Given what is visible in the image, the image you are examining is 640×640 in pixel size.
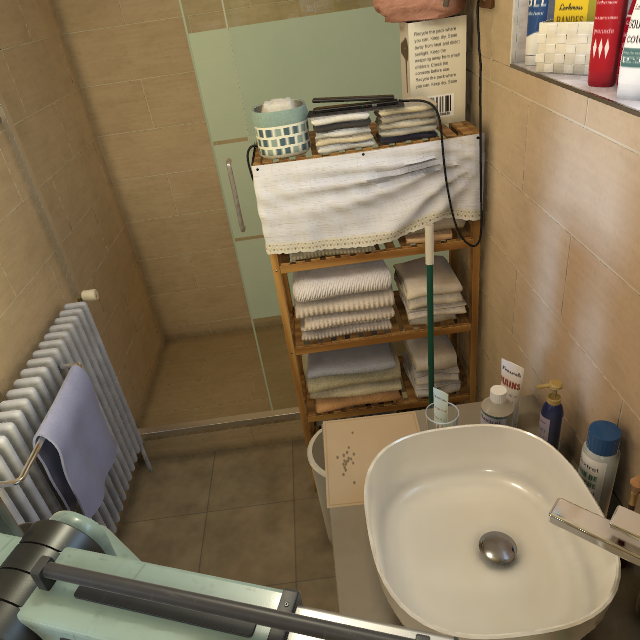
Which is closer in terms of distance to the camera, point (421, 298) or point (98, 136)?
point (421, 298)

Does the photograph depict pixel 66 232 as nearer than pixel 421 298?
No

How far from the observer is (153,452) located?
2346 millimetres

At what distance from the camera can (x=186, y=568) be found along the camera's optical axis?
6.240 ft

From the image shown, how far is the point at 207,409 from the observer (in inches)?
95.85

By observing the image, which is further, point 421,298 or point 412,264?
point 412,264

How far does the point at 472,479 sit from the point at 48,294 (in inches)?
55.60

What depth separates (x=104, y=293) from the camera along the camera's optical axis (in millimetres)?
2237

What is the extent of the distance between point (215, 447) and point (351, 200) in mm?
1331

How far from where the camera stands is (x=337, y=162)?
1446 mm

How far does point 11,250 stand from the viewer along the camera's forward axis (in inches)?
63.08

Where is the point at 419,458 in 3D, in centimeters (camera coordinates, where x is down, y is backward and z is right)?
(28.3, -112.9, 20.3)

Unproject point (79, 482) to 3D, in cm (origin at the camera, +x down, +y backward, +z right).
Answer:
(41.8, -142.5, -61.9)

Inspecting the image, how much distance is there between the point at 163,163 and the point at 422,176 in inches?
56.50

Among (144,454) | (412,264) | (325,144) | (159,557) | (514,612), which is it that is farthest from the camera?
(144,454)

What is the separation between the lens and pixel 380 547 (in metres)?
1.003

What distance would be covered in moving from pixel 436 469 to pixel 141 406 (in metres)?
1.693

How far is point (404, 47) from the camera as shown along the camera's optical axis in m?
1.490

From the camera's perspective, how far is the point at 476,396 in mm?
1949

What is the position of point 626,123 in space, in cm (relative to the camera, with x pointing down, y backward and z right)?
(-29.3, -82.5, 45.7)

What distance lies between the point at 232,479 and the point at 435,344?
0.984 metres

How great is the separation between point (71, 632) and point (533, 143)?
1154mm

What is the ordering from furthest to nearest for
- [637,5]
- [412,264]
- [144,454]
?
[144,454] > [412,264] > [637,5]
